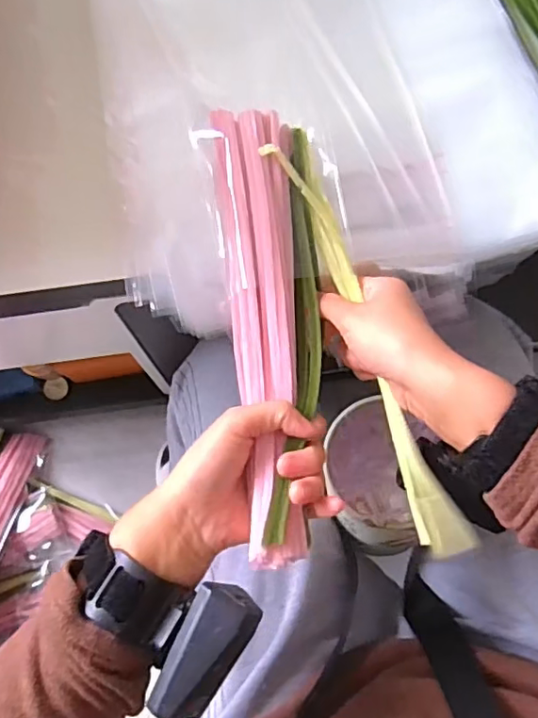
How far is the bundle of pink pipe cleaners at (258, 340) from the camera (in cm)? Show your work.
Edge pixels: (243, 111), (288, 562)
True span ≈ 29.0 cm
Apparent span = sqrt((288 - 243)^2 + (562 - 111)^2) = 453 px
Focal length ≈ 570 px
Distance from the camera = focal length * true span / apparent span = 570 * 29.0 / 453 = 36.5 cm
